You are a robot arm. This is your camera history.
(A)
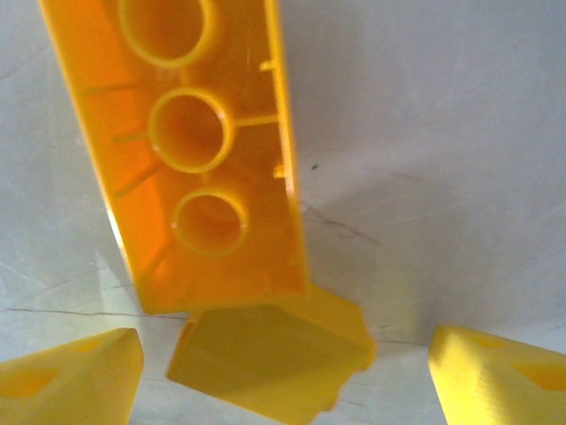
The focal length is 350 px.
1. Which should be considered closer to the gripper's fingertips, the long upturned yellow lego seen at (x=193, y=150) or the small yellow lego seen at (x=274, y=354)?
the small yellow lego
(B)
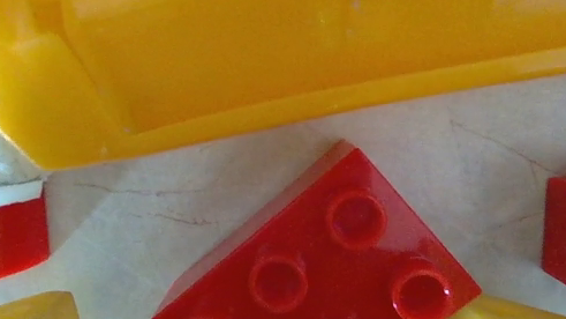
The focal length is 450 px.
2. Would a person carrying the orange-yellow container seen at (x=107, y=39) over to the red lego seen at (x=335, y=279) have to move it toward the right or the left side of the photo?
right
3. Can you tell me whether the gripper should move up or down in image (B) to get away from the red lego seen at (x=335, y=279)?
down
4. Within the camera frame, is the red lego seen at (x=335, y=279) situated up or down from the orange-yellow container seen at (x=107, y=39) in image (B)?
down
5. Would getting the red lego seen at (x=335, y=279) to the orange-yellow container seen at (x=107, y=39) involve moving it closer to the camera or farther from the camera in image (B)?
closer
